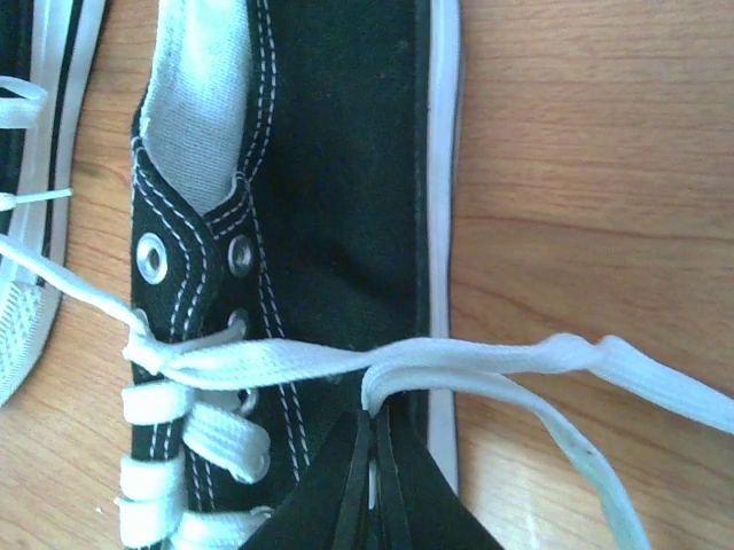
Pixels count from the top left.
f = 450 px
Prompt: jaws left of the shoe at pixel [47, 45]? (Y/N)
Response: N

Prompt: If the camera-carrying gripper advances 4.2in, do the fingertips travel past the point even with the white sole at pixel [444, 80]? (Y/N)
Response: Y

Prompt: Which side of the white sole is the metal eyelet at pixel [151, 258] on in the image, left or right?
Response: left

